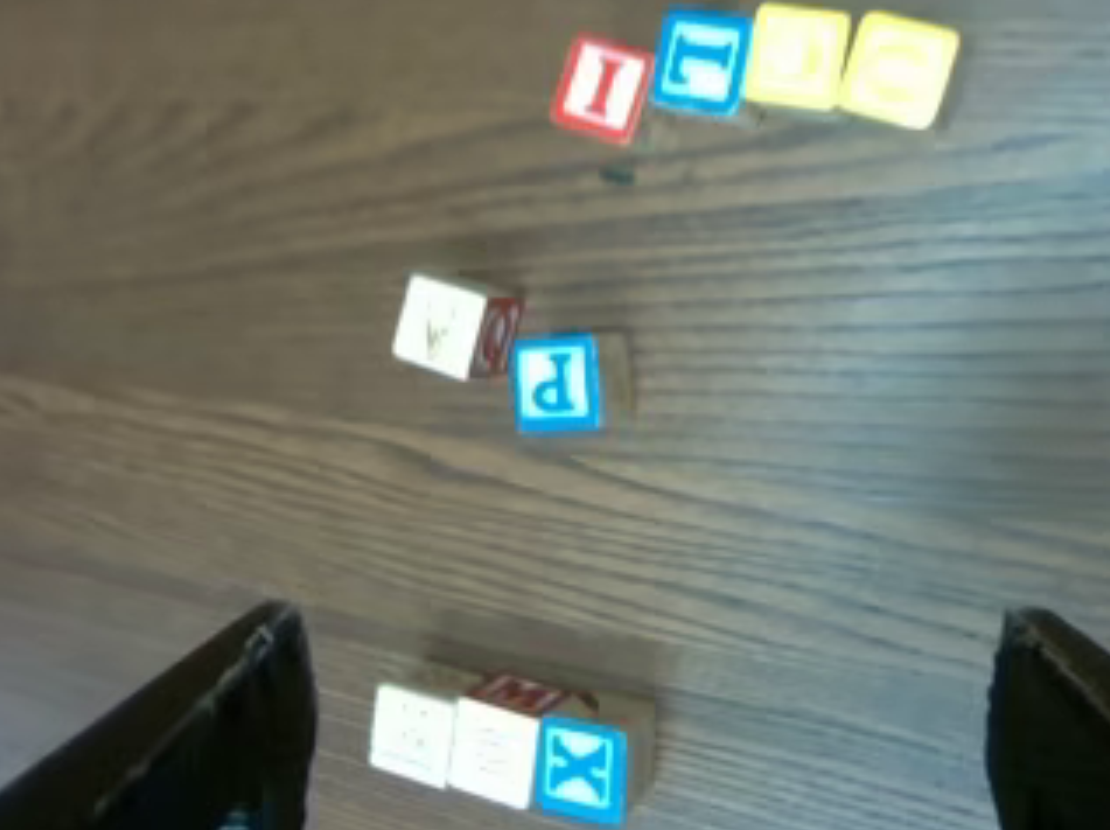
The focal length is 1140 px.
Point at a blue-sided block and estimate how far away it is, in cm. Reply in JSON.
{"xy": [705, 33], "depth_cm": 35.9}
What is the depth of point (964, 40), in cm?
36.1
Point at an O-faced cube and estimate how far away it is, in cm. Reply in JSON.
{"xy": [908, 50], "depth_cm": 33.7}
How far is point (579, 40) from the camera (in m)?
0.374
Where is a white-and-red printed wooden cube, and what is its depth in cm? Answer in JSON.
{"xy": [611, 68], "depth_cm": 36.9}
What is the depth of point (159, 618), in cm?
45.8
